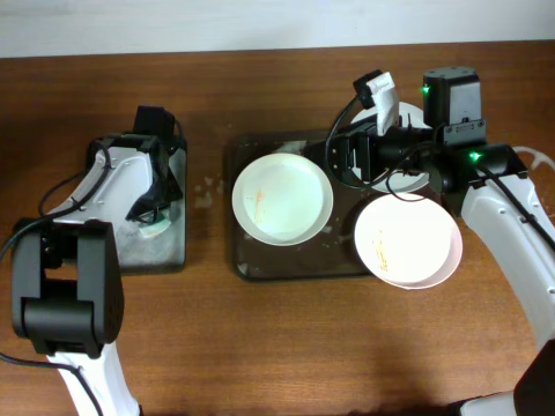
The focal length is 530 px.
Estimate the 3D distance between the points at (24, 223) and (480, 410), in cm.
55.5
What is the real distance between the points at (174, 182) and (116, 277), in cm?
36.5
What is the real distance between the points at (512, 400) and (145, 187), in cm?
48.5
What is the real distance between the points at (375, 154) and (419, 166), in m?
0.057
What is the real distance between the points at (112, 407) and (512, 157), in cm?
52.9
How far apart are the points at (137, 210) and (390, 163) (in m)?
0.413
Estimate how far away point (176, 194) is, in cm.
87.5
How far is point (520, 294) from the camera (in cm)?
49.7
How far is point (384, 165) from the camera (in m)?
0.691
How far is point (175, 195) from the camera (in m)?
0.874
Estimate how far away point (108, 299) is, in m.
0.512
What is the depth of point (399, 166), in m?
0.678
